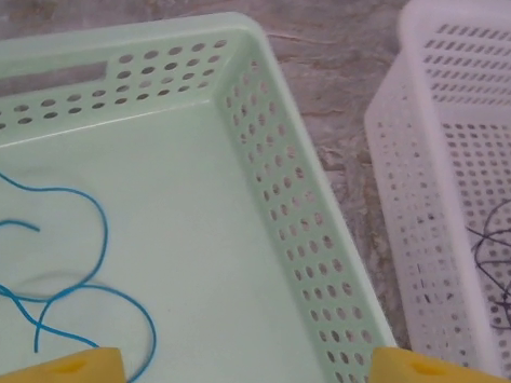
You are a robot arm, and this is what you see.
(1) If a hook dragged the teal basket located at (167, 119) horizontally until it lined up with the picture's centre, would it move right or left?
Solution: right
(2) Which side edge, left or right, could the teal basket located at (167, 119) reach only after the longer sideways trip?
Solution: right
